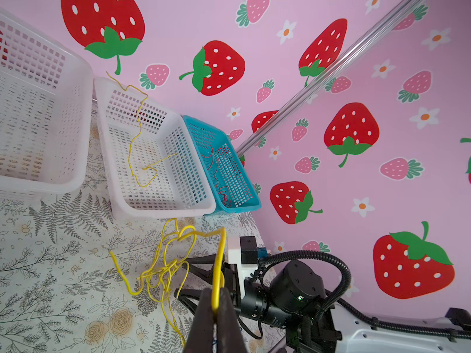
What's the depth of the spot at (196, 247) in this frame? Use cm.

53.3

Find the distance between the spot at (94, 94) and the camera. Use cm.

47.6

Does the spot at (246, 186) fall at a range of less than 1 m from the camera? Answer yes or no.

Yes

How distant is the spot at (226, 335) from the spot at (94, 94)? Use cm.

59.7

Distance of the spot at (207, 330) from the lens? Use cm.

6.5

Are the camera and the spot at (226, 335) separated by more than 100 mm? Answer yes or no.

No

